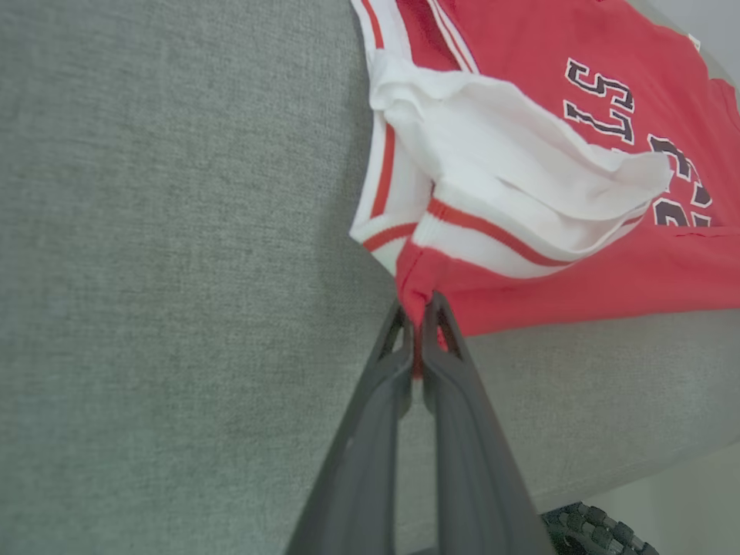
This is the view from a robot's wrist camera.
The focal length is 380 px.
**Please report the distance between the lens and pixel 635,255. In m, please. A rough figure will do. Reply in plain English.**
Estimated at 0.19 metres.

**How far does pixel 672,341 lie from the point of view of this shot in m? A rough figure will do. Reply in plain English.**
Looks like 0.21 metres.

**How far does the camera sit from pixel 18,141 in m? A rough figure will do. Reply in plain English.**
That's 0.11 metres.

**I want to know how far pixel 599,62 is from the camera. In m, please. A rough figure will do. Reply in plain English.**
The camera is 0.23 metres from pixel 599,62.

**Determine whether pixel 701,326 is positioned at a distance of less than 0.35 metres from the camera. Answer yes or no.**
yes

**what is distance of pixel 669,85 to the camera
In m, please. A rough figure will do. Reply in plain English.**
Approximately 0.28 metres.

